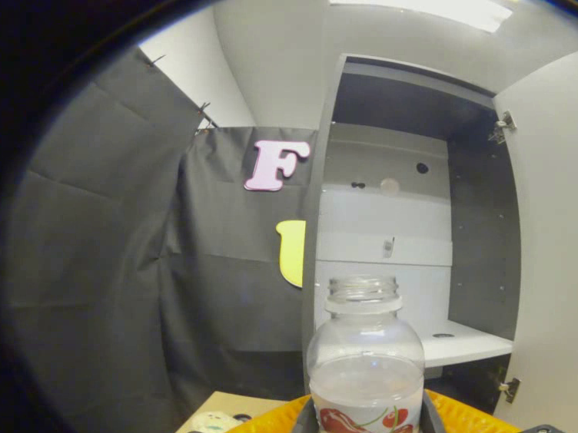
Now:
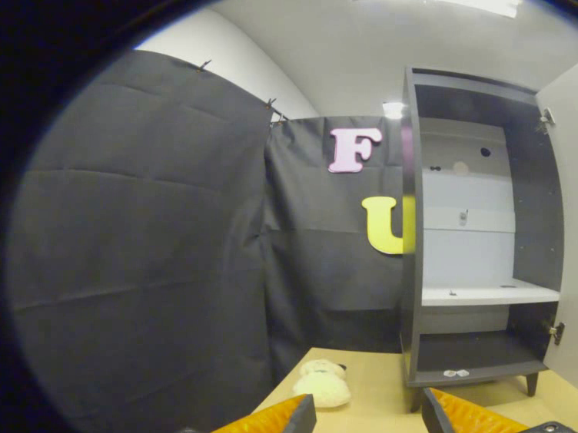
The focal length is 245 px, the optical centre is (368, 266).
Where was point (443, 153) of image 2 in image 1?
[370, 167]
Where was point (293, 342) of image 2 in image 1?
[199, 381]
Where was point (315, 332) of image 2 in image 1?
[220, 373]
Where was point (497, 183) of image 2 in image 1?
[434, 206]
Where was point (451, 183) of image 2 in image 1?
[376, 205]
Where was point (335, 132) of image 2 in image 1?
[260, 144]
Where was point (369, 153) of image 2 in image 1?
[292, 169]
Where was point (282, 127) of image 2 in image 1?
[207, 135]
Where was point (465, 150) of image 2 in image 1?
[397, 164]
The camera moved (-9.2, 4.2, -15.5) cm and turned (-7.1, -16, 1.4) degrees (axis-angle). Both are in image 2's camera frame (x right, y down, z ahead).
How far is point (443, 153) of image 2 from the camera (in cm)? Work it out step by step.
Match in image 1: (370, 167)
Lens distortion: too large to triangulate
Estimated depth ≈ 70.1 cm
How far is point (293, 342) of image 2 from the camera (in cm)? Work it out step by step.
Match in image 1: (199, 381)
Lens distortion: too large to triangulate
Estimated depth ≈ 110.9 cm
